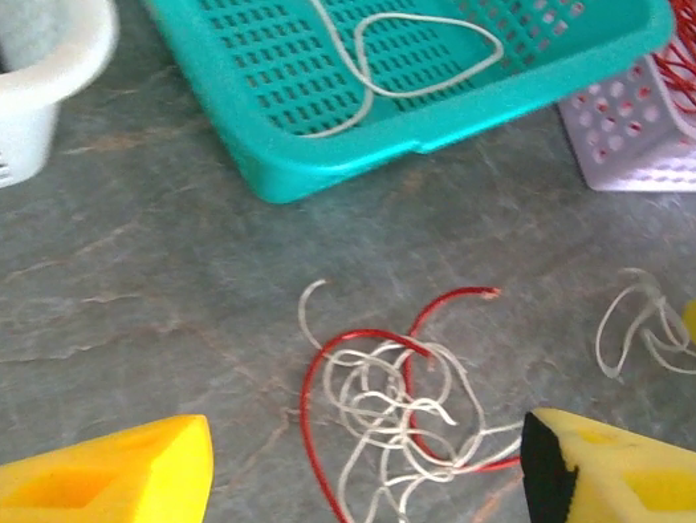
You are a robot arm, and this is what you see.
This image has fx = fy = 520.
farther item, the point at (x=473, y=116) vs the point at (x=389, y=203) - The point at (x=389, y=203)
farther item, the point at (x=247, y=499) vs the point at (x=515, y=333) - The point at (x=515, y=333)
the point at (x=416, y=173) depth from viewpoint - 12.4 in
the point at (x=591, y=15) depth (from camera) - 11.7 in
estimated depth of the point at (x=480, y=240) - 12.2 in
